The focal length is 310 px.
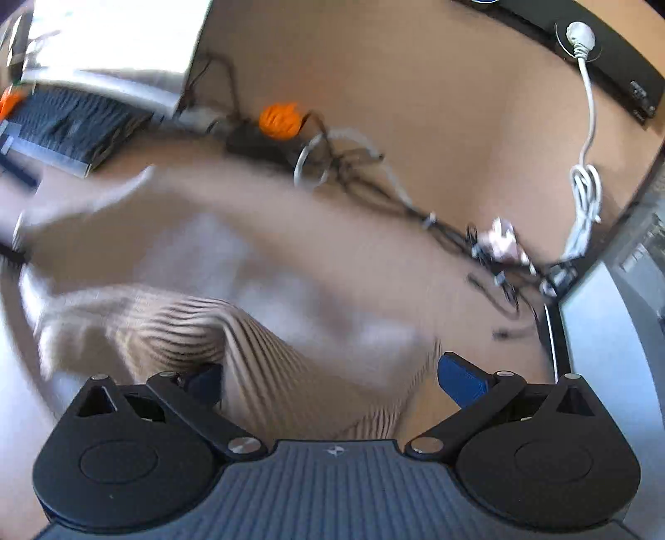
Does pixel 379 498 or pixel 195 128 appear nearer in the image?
pixel 379 498

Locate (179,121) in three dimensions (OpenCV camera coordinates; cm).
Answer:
(-23.5, -24.3, 37.6)

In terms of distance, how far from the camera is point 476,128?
0.328 meters

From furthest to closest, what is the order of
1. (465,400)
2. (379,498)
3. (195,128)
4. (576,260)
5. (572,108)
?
1. (195,128)
2. (576,260)
3. (572,108)
4. (465,400)
5. (379,498)

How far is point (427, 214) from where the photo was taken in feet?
1.220

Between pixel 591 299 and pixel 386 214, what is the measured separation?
0.261 meters

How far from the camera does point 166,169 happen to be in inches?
11.46

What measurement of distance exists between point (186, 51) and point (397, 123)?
27.2 cm

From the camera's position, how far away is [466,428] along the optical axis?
0.200 feet

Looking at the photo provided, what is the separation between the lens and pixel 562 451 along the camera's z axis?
0.046m

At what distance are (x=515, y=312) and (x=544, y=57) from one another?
31.4 cm

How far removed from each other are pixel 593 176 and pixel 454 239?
206 mm

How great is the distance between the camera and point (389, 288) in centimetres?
26.5

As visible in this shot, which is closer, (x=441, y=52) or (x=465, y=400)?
(x=465, y=400)

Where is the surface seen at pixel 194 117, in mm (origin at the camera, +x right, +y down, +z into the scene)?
(-210, -247, 378)

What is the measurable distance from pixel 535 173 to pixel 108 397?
1.461 ft

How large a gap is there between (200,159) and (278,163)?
3.86 inches

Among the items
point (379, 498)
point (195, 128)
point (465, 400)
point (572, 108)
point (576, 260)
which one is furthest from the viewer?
point (195, 128)

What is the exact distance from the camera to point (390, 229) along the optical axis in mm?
330

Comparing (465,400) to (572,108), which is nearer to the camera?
(465,400)

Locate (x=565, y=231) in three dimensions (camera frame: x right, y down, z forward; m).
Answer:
(0.314, -0.071, 0.339)

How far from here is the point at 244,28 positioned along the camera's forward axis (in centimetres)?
34.6

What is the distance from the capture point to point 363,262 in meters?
0.277
